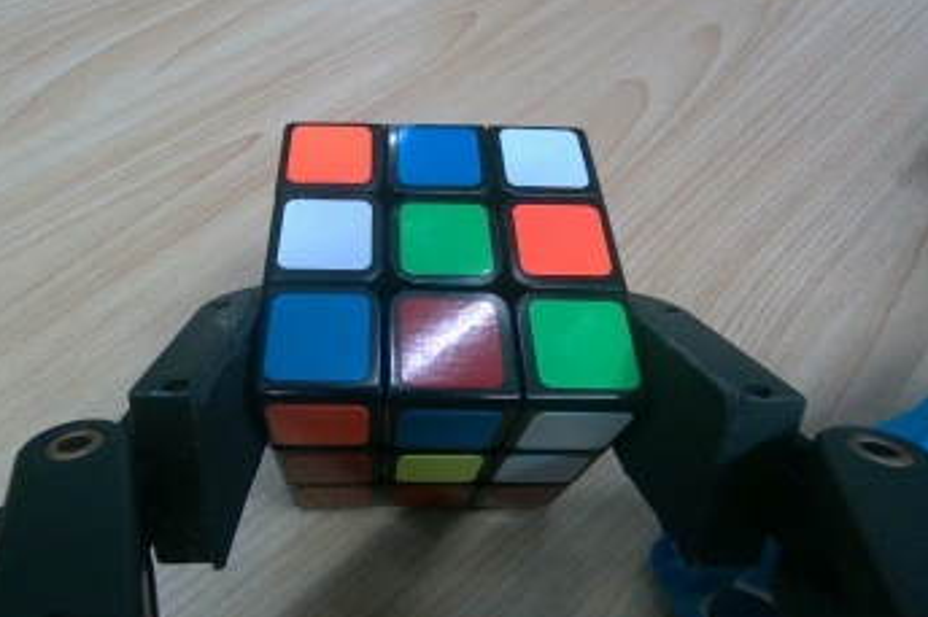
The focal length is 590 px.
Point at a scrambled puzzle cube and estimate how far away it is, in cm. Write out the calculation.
Position in the image: (438, 238)
Edges: (263, 315), (627, 315)
Size in the image = 627 - 263 = 364 px
Physical size ≈ 5.1 cm
Distance = focal length · physical size / size in the image = 590 · 5.1 / 364 = 8.3 cm
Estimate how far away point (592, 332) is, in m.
0.081
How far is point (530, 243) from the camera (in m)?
0.087
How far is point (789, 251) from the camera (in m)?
0.166
